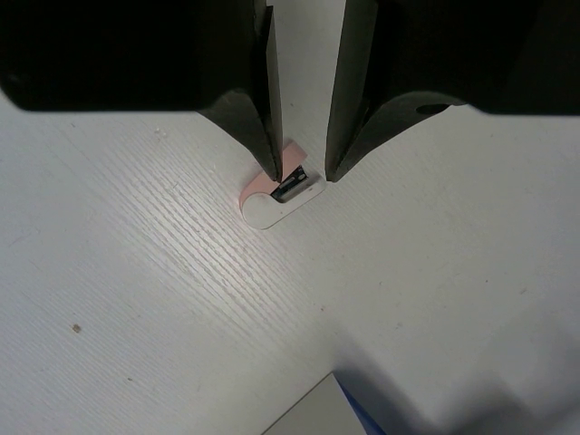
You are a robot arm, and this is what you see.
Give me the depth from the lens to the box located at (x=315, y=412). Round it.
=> Approximately 0.26 meters.
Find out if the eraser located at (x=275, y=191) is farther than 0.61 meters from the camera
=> No
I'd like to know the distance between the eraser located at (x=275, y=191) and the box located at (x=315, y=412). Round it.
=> Roughly 0.17 meters in a straight line.
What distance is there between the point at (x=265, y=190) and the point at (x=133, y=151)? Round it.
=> Estimated: 0.10 meters.
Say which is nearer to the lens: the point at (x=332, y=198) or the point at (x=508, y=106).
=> Going with the point at (x=508, y=106).
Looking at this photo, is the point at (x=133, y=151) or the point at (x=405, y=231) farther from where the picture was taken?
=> My answer is the point at (x=405, y=231).
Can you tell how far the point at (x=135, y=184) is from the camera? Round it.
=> Around 0.26 meters.
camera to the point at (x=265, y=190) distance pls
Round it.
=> Somewhere near 0.25 meters.
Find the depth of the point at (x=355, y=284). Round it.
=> Maybe 0.29 meters.
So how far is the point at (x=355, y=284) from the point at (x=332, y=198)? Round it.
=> 0.07 meters or so.
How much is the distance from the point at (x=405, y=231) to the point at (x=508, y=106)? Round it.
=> ~0.28 meters
